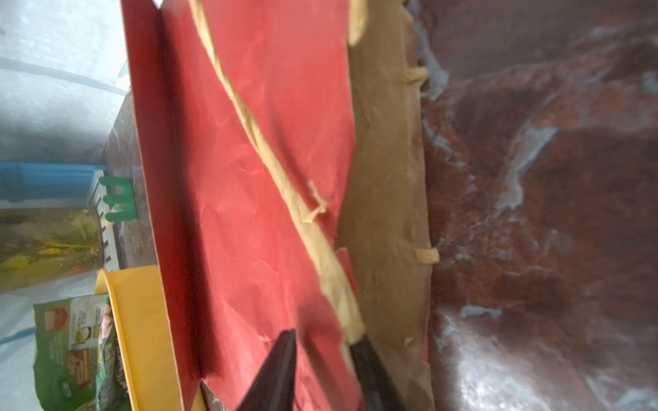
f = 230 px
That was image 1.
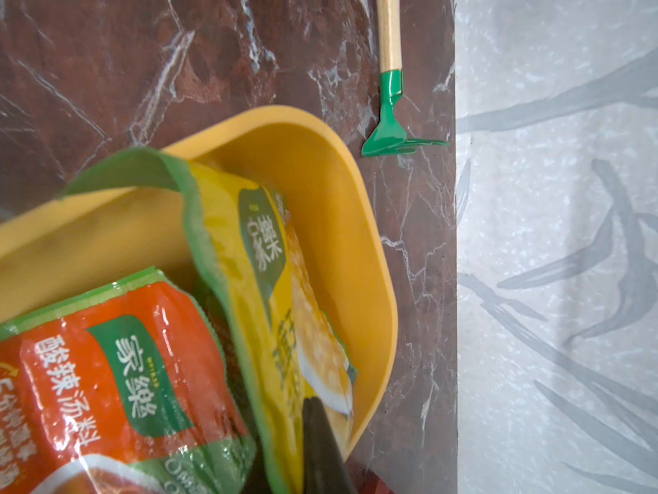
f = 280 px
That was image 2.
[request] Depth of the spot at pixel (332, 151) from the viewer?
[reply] It's about 0.124 m away.
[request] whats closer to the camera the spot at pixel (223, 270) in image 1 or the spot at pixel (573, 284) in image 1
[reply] The spot at pixel (573, 284) in image 1.
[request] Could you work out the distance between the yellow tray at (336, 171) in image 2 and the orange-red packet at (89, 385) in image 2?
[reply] approx 0.122 m
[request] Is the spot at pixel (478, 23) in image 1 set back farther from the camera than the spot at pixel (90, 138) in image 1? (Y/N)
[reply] N
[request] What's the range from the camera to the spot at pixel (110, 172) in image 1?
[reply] It's roughly 0.487 m from the lens.
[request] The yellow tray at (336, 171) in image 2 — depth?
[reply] Close to 0.132 m.
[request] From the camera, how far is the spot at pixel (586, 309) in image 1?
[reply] Maybe 0.081 m.
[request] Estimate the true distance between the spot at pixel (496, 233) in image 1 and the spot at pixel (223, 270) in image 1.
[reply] I'd say 0.146 m.
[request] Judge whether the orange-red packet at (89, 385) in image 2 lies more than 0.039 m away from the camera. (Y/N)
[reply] Y
